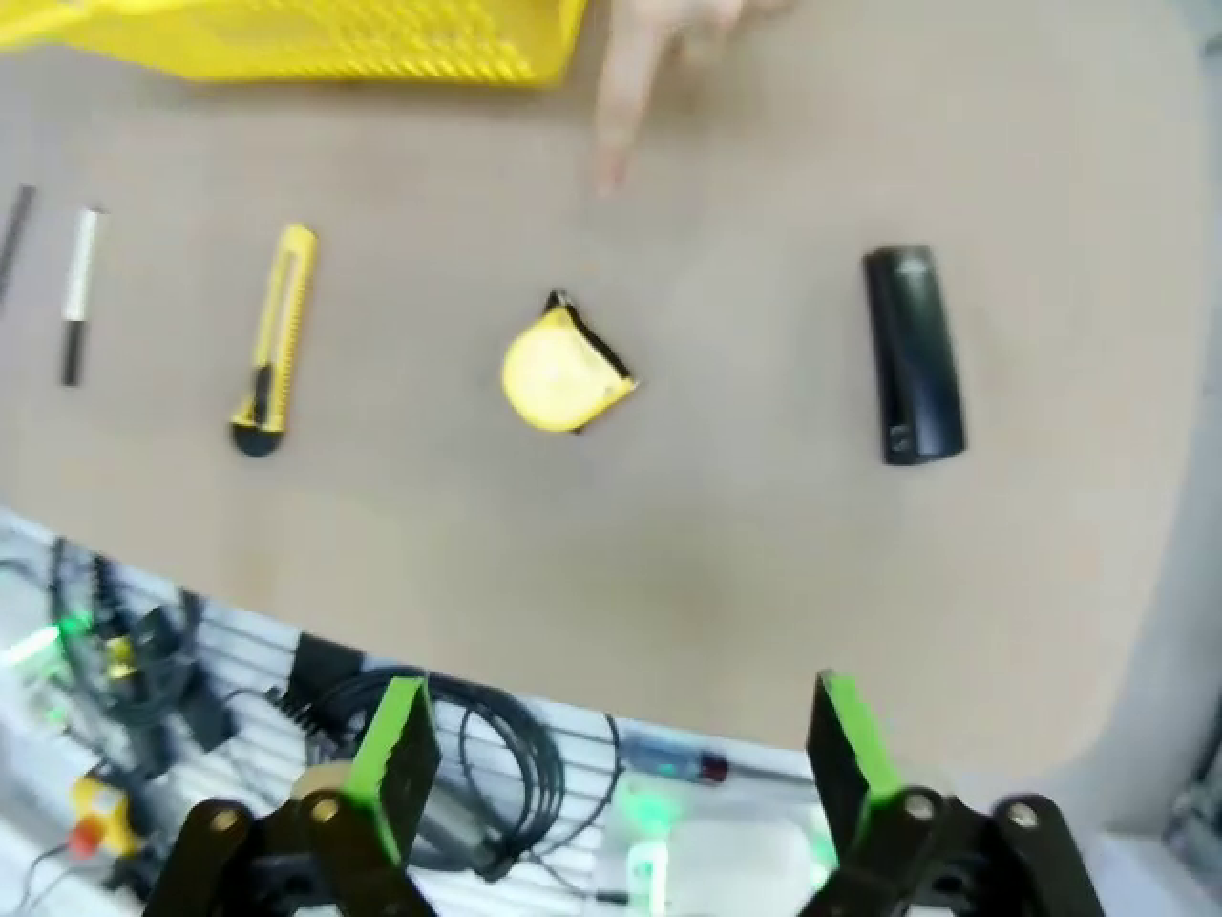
| greater camera distance (the knife, the stapler) | the knife |
| d(the tape measure located at (564, 373), the knife located at (275, 337)) | 185 mm |
| estimated width of the tape measure | 58 mm |
| the tape measure depth (from camera) | 357 mm |
